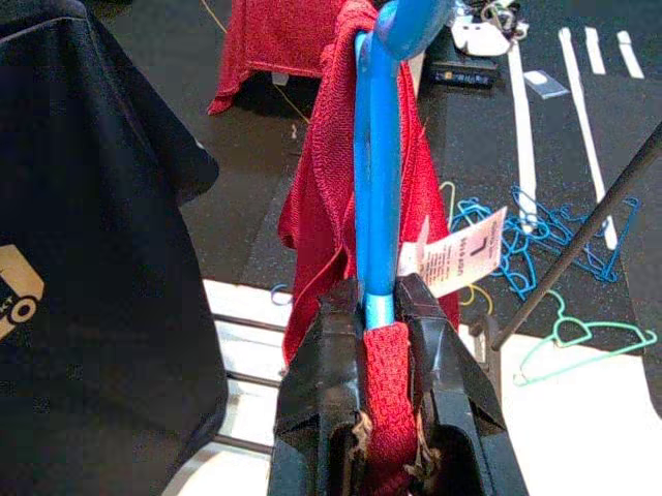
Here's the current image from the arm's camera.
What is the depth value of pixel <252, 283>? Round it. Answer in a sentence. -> The distance from the camera to pixel <252, 283> comes out to 37 inches.
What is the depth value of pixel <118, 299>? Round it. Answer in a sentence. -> The distance from the camera to pixel <118, 299> comes out to 15 inches.
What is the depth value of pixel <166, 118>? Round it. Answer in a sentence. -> The distance from the camera to pixel <166, 118> comes out to 14 inches.
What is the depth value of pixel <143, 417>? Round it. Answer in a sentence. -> The distance from the camera to pixel <143, 417> comes out to 19 inches.
